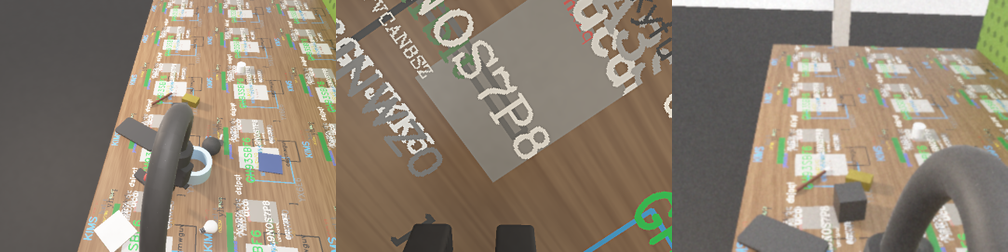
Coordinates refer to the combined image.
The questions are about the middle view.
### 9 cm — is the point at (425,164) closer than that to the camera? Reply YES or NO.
NO

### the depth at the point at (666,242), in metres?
0.153 m

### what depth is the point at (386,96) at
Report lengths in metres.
0.129 m

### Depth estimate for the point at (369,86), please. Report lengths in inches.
5.0 in

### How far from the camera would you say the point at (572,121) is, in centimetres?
13.7 cm

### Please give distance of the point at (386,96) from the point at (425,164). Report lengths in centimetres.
3.5 cm

